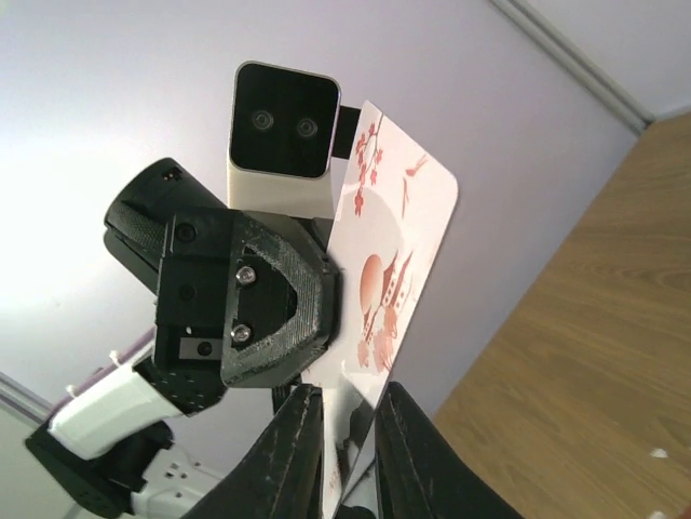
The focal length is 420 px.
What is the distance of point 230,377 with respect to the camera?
14.6 centimetres

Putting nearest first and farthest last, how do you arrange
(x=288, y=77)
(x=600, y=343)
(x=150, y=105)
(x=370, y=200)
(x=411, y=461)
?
(x=411, y=461)
(x=370, y=200)
(x=288, y=77)
(x=600, y=343)
(x=150, y=105)

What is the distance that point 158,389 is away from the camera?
1.018 feet

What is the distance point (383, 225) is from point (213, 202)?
7.20 inches

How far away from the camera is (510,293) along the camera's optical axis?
746 mm

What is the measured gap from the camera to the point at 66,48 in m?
0.659

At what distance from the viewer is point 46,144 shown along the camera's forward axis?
0.668 meters

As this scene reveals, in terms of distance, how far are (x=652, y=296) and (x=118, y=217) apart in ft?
1.727

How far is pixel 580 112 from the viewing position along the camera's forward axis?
736 millimetres

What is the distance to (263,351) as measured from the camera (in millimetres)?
128

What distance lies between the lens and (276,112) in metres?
0.172

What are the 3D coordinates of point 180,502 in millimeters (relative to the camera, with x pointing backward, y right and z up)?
(-413, -164, -238)

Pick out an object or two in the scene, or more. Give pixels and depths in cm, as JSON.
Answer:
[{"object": "credit card", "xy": [394, 260], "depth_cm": 8.4}]

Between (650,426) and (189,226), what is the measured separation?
1.398 feet

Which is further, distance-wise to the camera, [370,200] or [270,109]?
[270,109]

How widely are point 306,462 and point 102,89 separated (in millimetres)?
780

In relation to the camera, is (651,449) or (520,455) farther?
(520,455)

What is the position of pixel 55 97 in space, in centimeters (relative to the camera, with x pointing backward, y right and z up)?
(-66.4, -46.3, 25.9)
